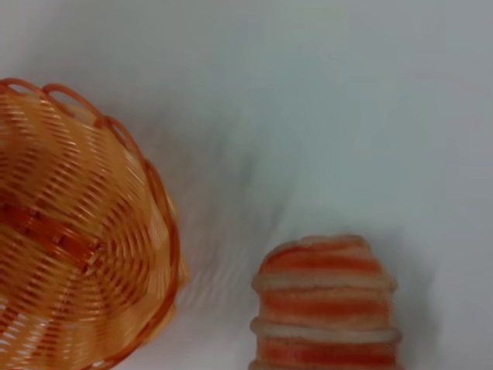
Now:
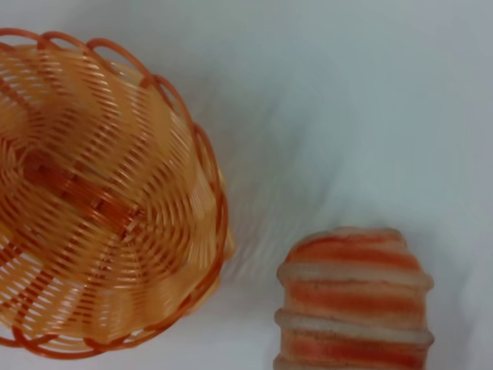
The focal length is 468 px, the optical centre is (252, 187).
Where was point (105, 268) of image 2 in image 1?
[68, 302]
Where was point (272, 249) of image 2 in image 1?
[229, 274]
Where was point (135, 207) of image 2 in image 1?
[95, 241]
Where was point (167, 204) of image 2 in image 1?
[126, 236]
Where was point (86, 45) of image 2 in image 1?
[42, 90]
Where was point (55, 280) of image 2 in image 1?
[20, 316]
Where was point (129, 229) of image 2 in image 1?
[90, 262]
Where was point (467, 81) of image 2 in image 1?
[401, 109]
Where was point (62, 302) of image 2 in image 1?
[27, 337]
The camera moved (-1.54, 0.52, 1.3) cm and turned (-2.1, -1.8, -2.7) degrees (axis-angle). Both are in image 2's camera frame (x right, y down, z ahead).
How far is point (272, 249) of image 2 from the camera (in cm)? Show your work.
Match in image 1: (229, 274)
Lens distortion: small
Without the rotation = (229, 274) rotated by (2.1, 1.8, 2.7) degrees = (240, 255)
Shift in x = 240 − 272 = -32 px
Pixels from centre = 240 − 252 = -12 px
Depth = (focal length × move right − pixels from centre × move ahead) / shift = (468 × (-1.54) − (-12) × 1.3) / (-32) = (-720.72 − (-15.6)) / (-32) = -705.12 / (-32) = 22.0 cm
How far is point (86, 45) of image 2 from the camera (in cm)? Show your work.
Match in image 1: (42, 90)
Lens distortion: small
Without the rotation = (42, 90) rotated by (2.1, 1.8, 2.7) degrees = (63, 64)
Shift in x = 63 − 86 = -23 px
Pixels from centre = 63 − 252 = -189 px
Depth = (focal length × move right − pixels from centre × move ahead) / shift = (468 × (-1.54) − (-189) × 1.3) / (-23) = (-720.72 − (-245.7)) / (-23) = -475.02 / (-23) = 20.7 cm
